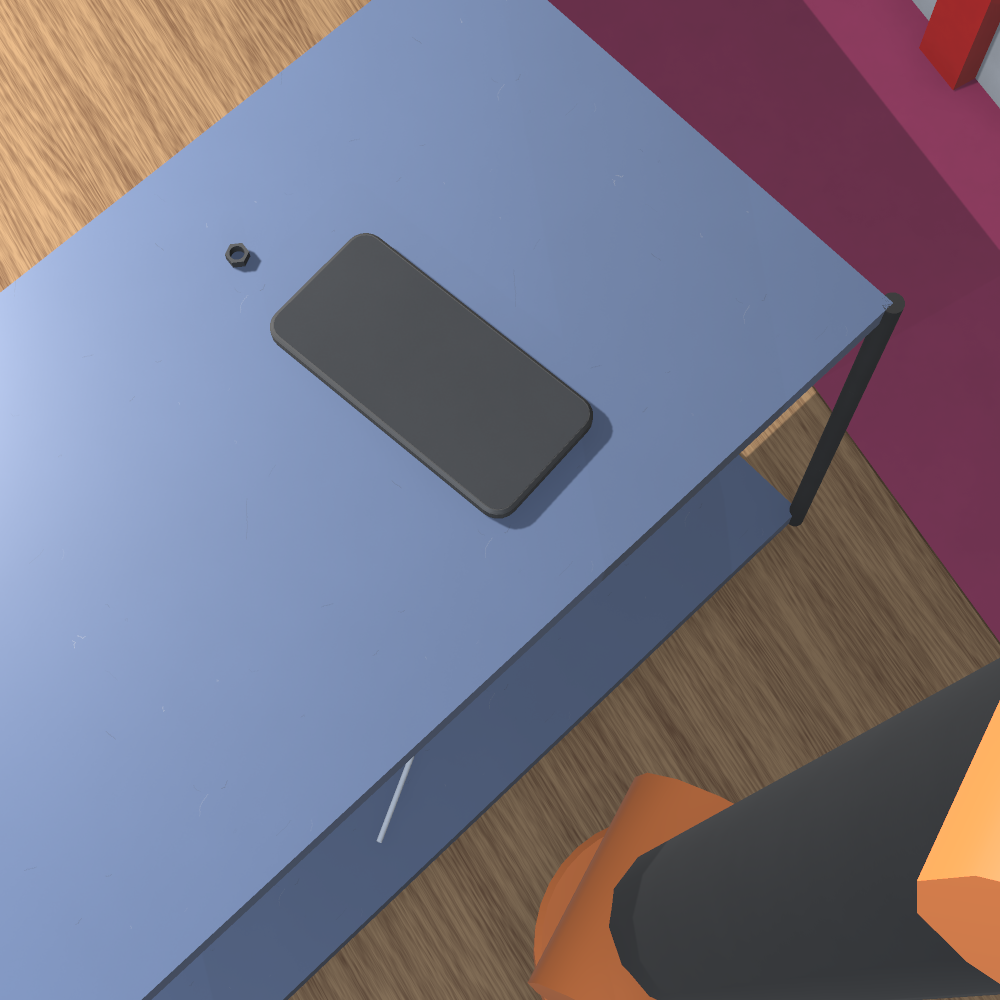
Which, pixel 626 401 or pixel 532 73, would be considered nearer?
pixel 626 401

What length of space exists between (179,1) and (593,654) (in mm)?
537

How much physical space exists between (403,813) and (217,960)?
129mm

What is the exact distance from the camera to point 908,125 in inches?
78.43

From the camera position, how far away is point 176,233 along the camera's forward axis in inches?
32.59

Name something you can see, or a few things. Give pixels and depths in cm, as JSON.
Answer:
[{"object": "nut", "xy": [234, 249], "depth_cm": 82.2}]

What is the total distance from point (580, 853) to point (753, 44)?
1284 mm

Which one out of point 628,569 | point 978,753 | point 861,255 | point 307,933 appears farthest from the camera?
point 861,255

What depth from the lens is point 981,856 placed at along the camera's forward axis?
0.30 metres

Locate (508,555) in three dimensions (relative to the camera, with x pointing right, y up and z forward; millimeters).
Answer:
(4, -24, 774)

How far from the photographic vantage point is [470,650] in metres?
0.76

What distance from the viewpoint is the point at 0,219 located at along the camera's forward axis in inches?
45.72

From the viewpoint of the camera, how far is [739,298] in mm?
816

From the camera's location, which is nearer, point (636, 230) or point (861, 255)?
point (636, 230)

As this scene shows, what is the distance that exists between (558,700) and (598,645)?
4.1 cm

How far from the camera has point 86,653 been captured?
2.490ft

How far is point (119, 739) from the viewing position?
0.75 m

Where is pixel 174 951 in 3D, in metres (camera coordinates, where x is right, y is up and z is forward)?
(-0.130, -0.180, 0.717)
